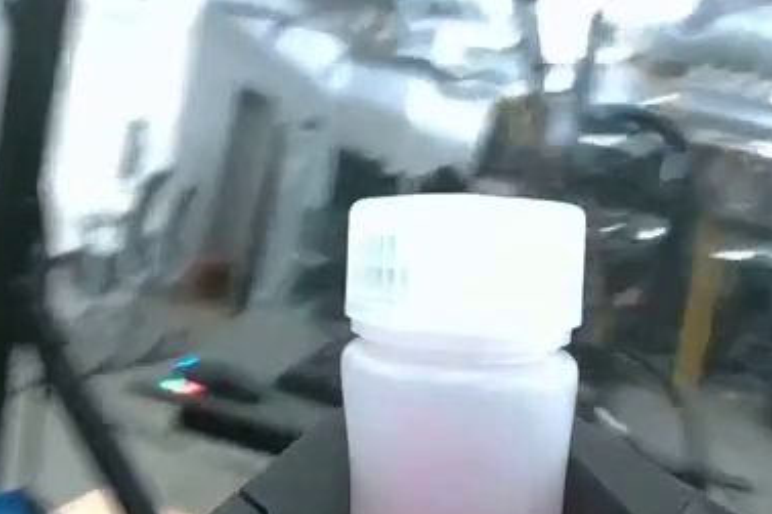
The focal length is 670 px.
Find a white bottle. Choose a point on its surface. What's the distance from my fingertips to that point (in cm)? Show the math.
Where the fingertips would meet: at (456, 432), depth: about 10.9 cm
White bottle: at (463, 259), depth: about 8.3 cm
Ahead = object depth - fingertip depth = 8.3 - 10.9 = -2.6 cm
Right of the fingertips: about -0.2 cm
Down from the fingertips: about -2.6 cm
Distance = sqrt(ahead^2 + right^2 + down^2) = sqrt((-2.6)^2 + (-0.2)^2 + (-2.6)^2) = 3.7 cm
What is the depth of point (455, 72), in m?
4.117
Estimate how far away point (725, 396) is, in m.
3.889
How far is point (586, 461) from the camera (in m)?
0.085
